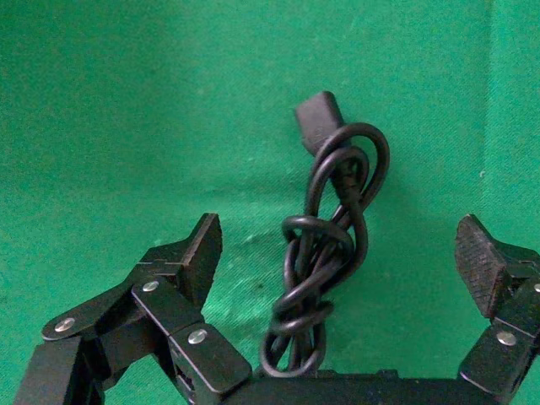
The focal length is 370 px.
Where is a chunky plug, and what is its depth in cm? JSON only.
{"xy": [319, 119], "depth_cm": 18.9}
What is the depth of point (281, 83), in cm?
20.6
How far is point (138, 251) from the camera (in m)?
0.216
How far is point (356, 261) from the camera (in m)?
0.193
